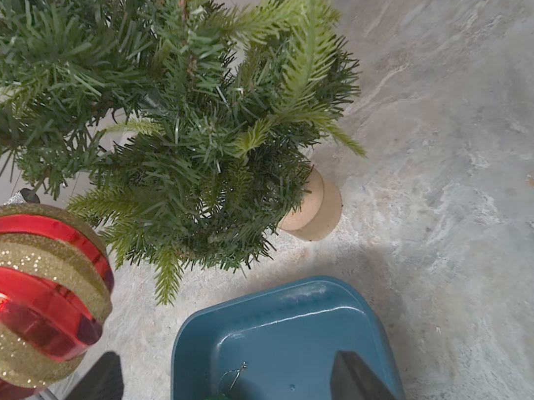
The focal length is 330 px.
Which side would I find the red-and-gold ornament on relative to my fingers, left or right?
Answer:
left
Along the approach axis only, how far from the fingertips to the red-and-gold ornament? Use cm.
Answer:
3.7 centimeters
